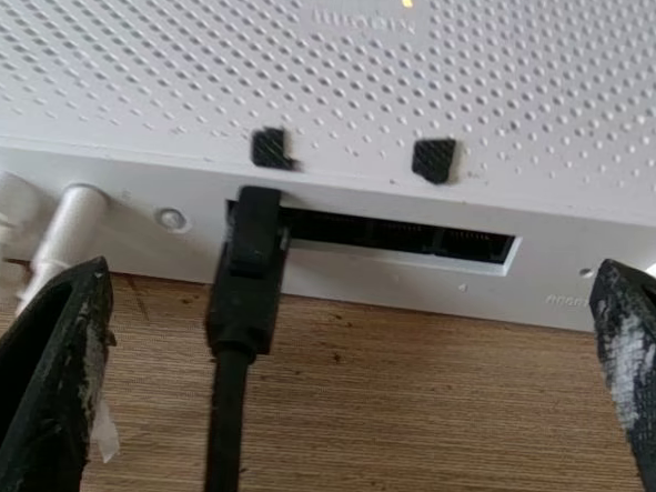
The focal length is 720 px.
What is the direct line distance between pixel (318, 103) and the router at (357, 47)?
~20 mm
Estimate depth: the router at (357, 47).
~151 mm
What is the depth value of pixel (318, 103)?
~138 mm
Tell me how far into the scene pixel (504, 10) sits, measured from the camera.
~165 mm
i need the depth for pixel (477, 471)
~128 mm
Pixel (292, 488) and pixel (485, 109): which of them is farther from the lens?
pixel (485, 109)
